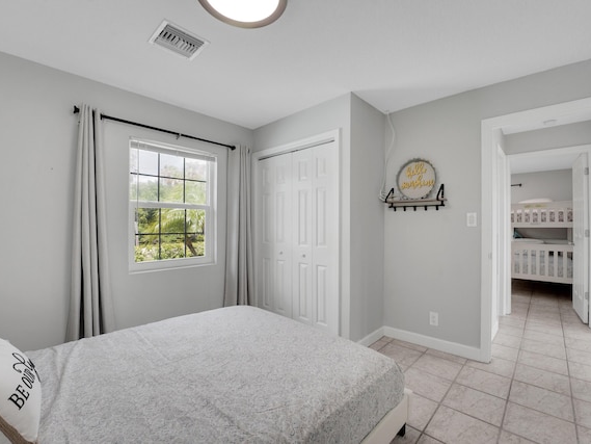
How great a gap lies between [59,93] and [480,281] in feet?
12.6

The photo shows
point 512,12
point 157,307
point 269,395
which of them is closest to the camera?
point 269,395

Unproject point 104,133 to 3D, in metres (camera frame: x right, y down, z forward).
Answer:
(-1.65, -0.77, 2.52)

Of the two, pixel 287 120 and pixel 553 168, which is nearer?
pixel 287 120

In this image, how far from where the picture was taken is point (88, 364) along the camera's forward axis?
140 cm

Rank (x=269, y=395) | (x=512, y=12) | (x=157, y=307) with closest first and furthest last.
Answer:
(x=269, y=395) → (x=512, y=12) → (x=157, y=307)

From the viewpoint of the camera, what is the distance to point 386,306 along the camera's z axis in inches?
122

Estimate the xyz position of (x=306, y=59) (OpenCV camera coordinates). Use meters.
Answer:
(0.09, -1.21, 2.13)

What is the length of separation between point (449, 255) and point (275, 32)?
2361 mm

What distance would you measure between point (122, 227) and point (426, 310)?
3.01 meters

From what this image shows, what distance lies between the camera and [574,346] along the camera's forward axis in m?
2.73

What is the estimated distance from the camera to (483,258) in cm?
247

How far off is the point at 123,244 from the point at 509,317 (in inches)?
182

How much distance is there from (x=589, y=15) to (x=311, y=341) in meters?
2.47

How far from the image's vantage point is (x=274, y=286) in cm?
345

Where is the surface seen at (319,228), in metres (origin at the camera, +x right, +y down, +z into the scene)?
(0.25, 0.06, 2.95)

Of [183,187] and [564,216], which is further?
[564,216]

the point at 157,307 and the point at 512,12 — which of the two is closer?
the point at 512,12

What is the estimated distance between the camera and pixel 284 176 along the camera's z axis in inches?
131

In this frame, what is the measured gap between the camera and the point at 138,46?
1995 millimetres

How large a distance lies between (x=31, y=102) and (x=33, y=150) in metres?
0.36

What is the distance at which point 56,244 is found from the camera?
2285 mm

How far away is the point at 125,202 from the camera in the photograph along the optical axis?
105 inches
